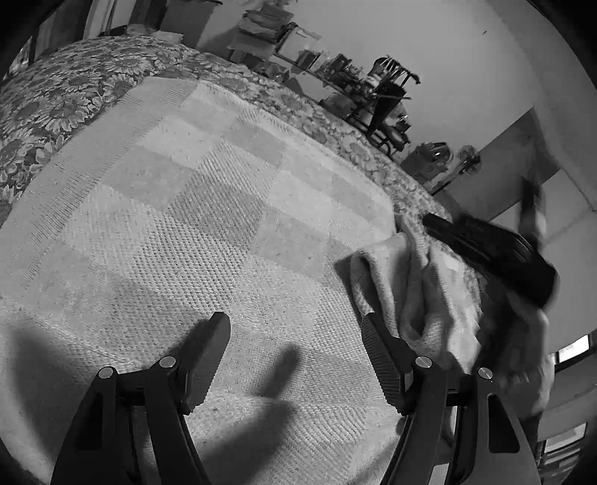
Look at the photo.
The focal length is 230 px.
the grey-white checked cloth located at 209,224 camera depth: 15.0 cm
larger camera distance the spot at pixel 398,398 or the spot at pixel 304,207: The spot at pixel 304,207
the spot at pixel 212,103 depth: 19.5 cm
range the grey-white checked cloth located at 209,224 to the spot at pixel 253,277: 4.8 cm
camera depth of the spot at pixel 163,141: 15.2 cm
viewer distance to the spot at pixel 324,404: 13.4 cm
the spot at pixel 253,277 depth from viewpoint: 15.2 cm
